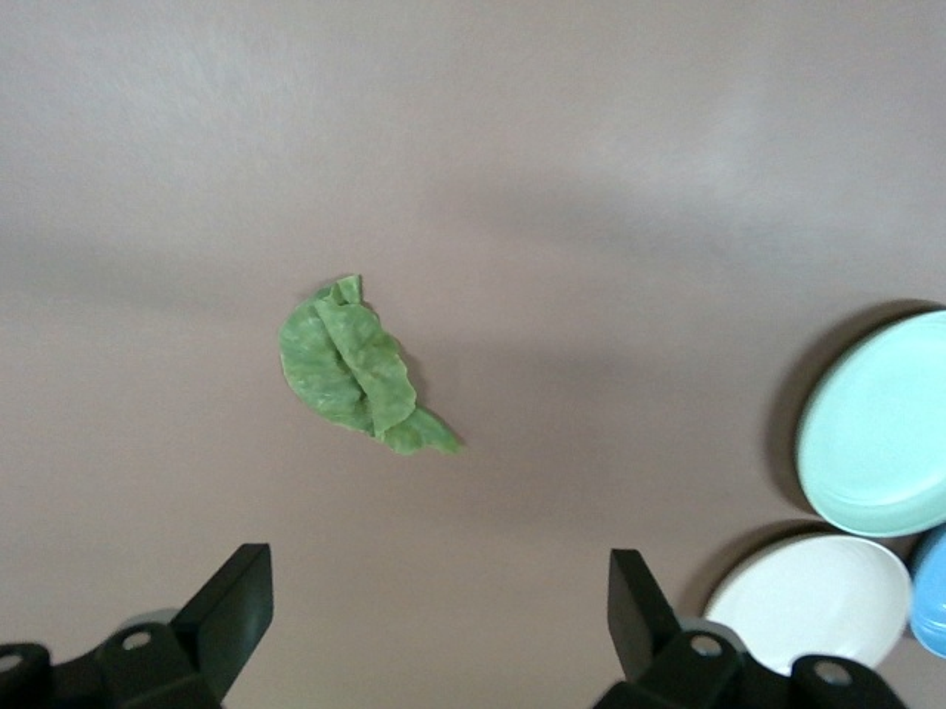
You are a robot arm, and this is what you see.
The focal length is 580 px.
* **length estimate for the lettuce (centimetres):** 13
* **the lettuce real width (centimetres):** 7
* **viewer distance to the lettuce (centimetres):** 39
